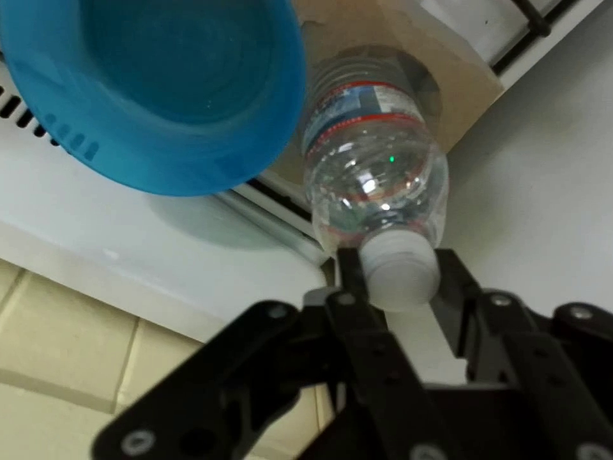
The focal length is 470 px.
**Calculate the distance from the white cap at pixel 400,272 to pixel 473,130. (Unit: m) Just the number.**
0.334

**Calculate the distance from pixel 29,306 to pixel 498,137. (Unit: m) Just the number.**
0.392

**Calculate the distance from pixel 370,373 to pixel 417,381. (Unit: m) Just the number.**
0.009

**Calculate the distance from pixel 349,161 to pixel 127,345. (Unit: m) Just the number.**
0.224

